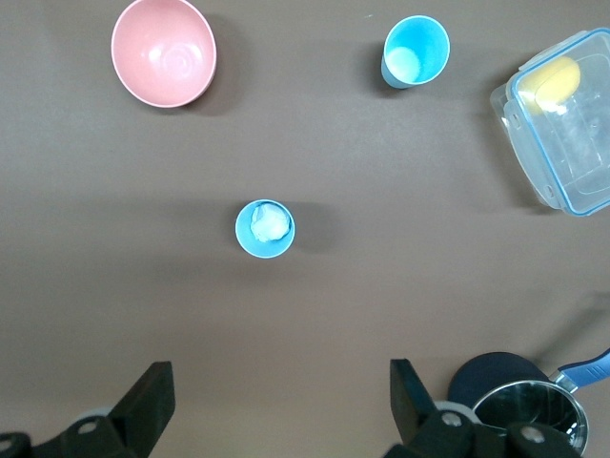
Operator: Estimate the distance between the camera and the patched cup located at (265, 230). Report lengths in inches.
Robot: Relative to the camera, the patched cup located at (265, 230) sits at a depth of 21.5 inches.
Operator: Where along the depth axis is the spot at pixel (565, 355), counting from the camera? Report lengths in inches.
Robot: In this image, the depth of the spot at pixel (565, 355) is roughly 23.0 inches.
Operator: Quick one: depth of the spot at pixel (54, 139)? Report lengths in inches.
Robot: From where the picture was taken, the spot at pixel (54, 139) is about 21.5 inches away.
Operator: How far does the spot at pixel (116, 108) lie from the point of view of this shot? Report lengths in inches.
Robot: Relative to the camera, the spot at pixel (116, 108) sits at a depth of 21.1 inches.
Operator: The spot at pixel (519, 256): less than 12 inches from camera?
Robot: no
Operator: Looking at this photo, what's the depth of the spot at pixel (281, 256)? Report lengths in inches.
Robot: The depth of the spot at pixel (281, 256) is 22.5 inches.
